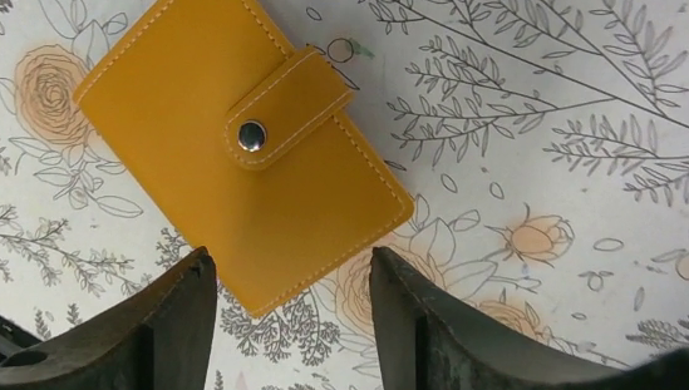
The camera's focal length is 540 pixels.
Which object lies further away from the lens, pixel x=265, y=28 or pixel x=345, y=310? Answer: pixel x=345, y=310
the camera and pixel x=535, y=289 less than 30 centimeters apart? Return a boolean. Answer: true
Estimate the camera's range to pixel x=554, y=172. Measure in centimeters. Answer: 17.9
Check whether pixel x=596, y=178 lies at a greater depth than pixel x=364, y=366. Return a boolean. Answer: false
